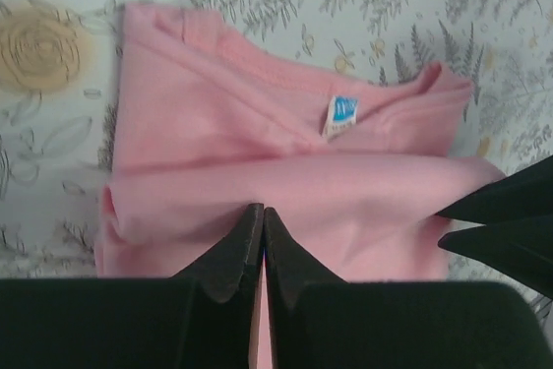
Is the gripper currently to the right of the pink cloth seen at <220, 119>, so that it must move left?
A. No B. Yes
B. Yes
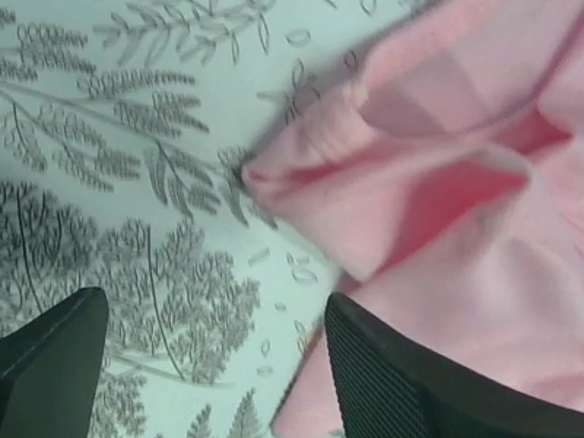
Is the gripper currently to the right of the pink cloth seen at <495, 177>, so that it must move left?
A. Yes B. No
B. No
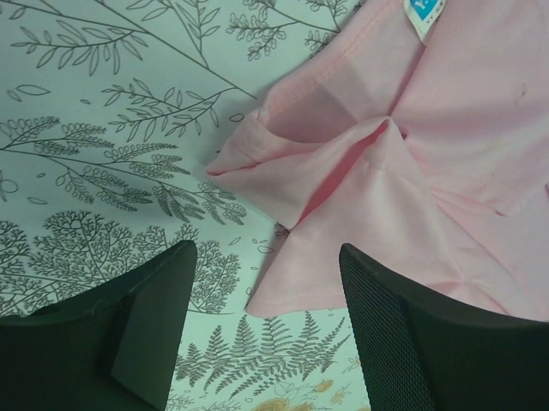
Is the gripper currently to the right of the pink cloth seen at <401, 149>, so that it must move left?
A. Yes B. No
B. No
